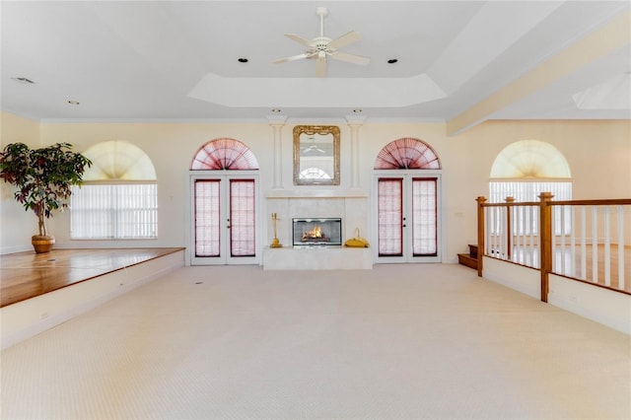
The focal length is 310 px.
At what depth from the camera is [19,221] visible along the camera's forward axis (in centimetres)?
644

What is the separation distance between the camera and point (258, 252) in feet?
22.7

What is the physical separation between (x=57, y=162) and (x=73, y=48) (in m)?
3.09

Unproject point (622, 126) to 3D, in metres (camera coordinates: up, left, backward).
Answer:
(2.01, -7.41, -7.43)

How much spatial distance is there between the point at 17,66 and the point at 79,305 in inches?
139

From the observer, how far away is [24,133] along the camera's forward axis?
255 inches

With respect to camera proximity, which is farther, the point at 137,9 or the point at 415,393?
the point at 137,9

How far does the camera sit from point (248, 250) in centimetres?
697

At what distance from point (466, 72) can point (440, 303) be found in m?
3.50

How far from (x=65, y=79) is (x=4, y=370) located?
170 inches

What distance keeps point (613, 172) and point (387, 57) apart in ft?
21.5

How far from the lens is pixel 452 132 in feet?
22.4

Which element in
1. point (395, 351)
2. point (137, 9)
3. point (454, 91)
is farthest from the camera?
point (454, 91)

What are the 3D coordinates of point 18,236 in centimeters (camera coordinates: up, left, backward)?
(-55, 620, -643)

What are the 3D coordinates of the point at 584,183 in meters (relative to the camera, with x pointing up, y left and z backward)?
(0.62, -6.41, -7.35)

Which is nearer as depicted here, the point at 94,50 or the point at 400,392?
the point at 400,392

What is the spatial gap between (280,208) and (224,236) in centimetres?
142

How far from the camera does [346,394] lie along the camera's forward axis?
211cm

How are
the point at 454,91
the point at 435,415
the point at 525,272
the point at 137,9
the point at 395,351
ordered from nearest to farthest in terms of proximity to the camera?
the point at 435,415 → the point at 395,351 → the point at 137,9 → the point at 525,272 → the point at 454,91

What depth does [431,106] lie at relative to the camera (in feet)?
20.3

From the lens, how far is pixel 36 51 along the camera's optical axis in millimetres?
4023

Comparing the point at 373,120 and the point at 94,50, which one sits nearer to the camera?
the point at 94,50

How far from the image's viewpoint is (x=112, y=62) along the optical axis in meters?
4.34
